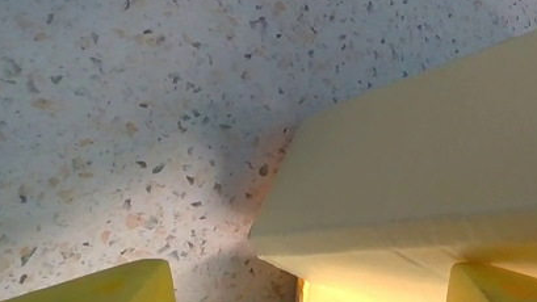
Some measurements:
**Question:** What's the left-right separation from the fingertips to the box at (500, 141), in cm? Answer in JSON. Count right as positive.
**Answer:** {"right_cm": 3.4}

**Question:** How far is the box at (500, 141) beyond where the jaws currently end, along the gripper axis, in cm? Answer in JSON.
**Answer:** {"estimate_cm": 1.1}

